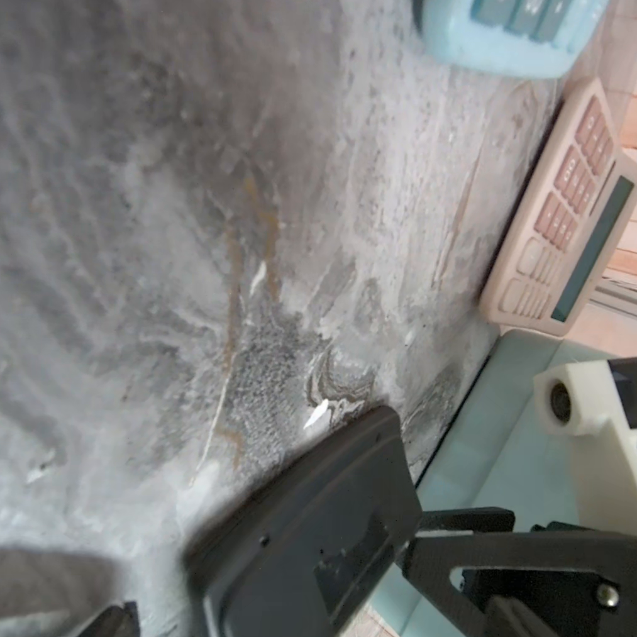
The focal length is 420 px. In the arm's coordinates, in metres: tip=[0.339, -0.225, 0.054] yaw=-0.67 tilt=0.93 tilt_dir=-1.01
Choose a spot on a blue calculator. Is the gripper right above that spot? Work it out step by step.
Blue calculator: pixel (521, 34)
Spot straight below the gripper: (201, 518)
Offset right in the image ≈ 0.115 m
Offset up in the image ≈ 0.088 m
Image right, in the arm's axes = (cos(yaw), sin(yaw)) = (cos(-0.67), sin(-0.67)) = (0.784, -0.621)
Image up, in the arm's axes = (-sin(yaw), cos(yaw)) = (0.621, 0.784)
Move = offset right * image right + offset up * image up = 0.115 * (0.784, -0.621) + 0.088 * (0.621, 0.784) = (0.145, -0.002) m
Target = tip + move = (0.339, -0.225) + (0.145, -0.002) = (0.484, -0.227) m
Distance to move = sqrt(0.145^2 + (-0.002)^2) = 0.145 m
Lined up (within 0.02 m)? 0.145 >= 0.02, so no
